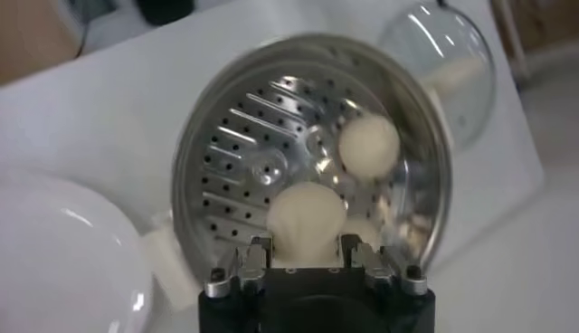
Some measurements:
From the viewpoint of this photo, pixel (x=160, y=309) is 45.7 cm away.
The distance between the lens and pixel (x=456, y=128) is 59.2 cm.
The z-distance from the camera to pixel (x=16, y=200) is 38.9 cm.
